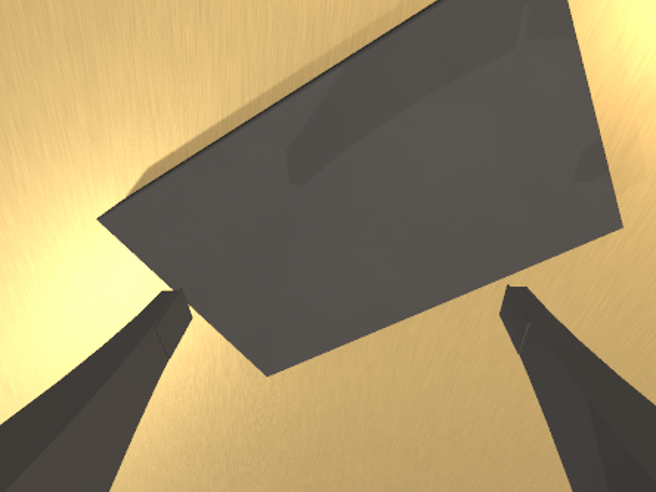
[request] Do you know how far the fingertips are from the box seen at (390, 176)?
[reply] 2.0 in
[request] Do you know how far the fingertips are from the point at (232, 441)?
[reply] 8.7 in
[request] Do you know how far the fingertips are from the point at (633, 158)?
[reply] 5.7 in
